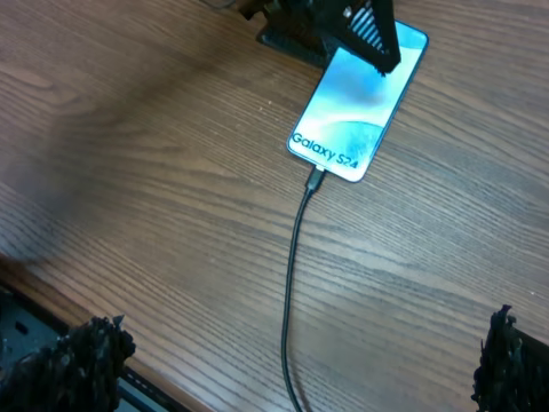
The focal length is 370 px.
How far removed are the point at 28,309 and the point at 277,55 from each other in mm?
340

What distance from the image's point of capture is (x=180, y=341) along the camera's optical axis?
0.35 metres

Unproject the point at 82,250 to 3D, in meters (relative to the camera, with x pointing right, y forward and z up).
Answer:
(-0.192, 0.389, -0.044)

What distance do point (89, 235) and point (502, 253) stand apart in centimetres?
38.9

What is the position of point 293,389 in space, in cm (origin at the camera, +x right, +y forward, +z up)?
(1.7, 31.5, -15.6)

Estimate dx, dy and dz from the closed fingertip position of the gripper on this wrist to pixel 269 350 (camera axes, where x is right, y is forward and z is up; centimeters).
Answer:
(-1.2, 23.2, -9.2)

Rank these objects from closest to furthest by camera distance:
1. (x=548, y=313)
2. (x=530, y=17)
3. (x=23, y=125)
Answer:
(x=548, y=313), (x=530, y=17), (x=23, y=125)

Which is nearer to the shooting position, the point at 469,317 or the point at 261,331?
the point at 469,317

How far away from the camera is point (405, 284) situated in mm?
310

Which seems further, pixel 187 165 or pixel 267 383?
pixel 187 165

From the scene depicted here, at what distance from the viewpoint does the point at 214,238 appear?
1.175 ft

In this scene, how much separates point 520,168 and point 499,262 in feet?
0.28

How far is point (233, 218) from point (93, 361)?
0.27m

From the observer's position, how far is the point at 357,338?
31.1 cm

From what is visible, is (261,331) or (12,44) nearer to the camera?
(261,331)

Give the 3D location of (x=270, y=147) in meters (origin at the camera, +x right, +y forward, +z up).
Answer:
(-0.003, 0.362, 0.057)

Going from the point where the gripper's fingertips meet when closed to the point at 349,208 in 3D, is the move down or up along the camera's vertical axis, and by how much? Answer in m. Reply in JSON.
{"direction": "up", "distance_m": 0.032}

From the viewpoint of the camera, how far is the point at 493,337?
0.289 feet

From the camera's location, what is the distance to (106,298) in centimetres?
37.3

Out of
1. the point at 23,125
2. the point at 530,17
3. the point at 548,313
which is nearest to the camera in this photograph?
the point at 548,313

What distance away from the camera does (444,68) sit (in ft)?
1.10

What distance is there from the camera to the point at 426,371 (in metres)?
0.29

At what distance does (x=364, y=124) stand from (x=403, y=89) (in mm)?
48

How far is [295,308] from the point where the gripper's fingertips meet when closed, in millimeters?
240

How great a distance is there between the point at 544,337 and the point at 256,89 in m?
0.34

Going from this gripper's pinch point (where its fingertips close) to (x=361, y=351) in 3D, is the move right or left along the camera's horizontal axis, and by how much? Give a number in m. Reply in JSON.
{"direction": "right", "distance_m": 0.066}

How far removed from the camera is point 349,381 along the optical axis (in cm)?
30.7
